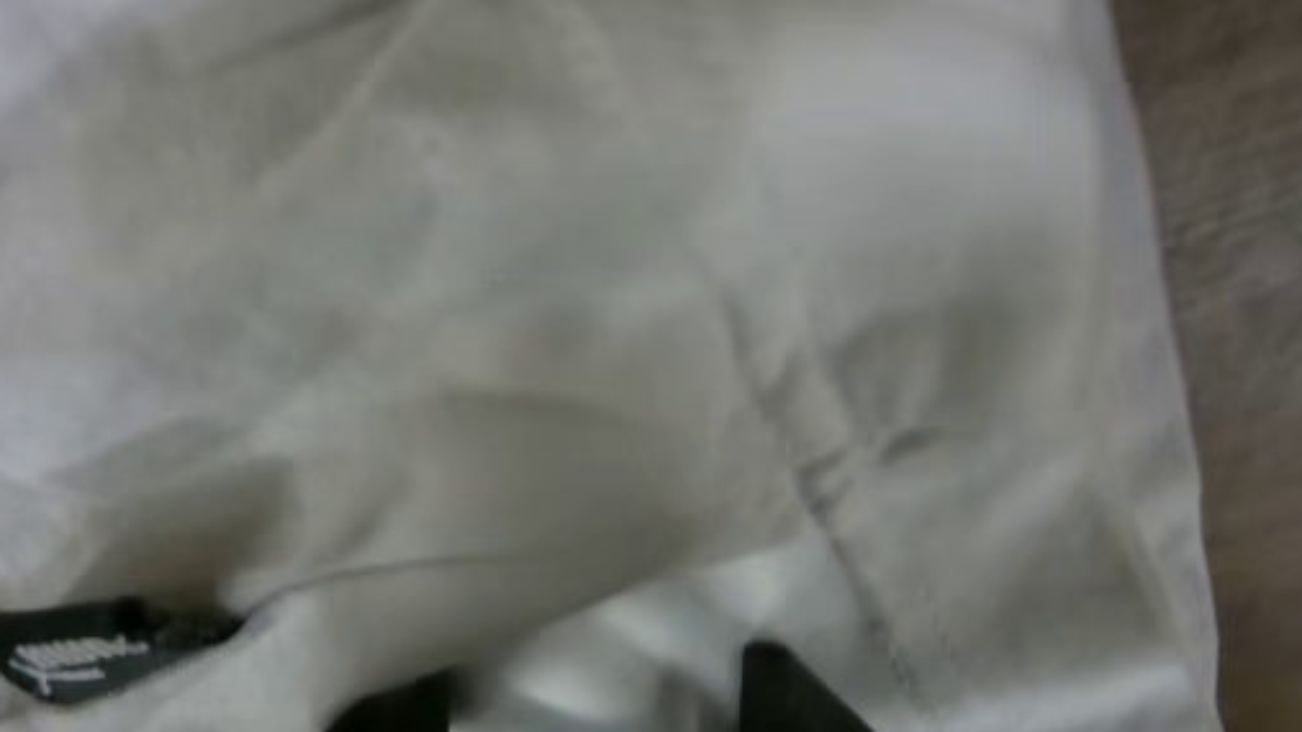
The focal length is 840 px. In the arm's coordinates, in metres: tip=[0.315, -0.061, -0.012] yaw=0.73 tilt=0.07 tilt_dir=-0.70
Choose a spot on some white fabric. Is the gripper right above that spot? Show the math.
White fabric: at (442, 278)
Spot straight below the gripper: (612, 683)
Gap right in the image ≈ -0.016 m
Gap up in the image ≈ 0.048 m
Image right, in the arm's axes = (cos(yaw), sin(yaw)) = (cos(0.73), sin(0.73)) = (0.745, 0.667)
Image up, in the arm's axes = (-sin(yaw), cos(yaw)) = (-0.667, 0.745)
Move = gap right × image right + gap up × image up = -0.016 × (0.745, 0.667) + 0.048 × (-0.667, 0.745) = (-0.044, 0.025) m
Target = tip + move = (0.315, -0.061) + (-0.044, 0.025) = (0.271, -0.036) m
Length of the move = √((-0.044)² + 0.025²) = 0.051 m
Lined up (within 0.02 m)? 0.051 ≥ 0.02, so no
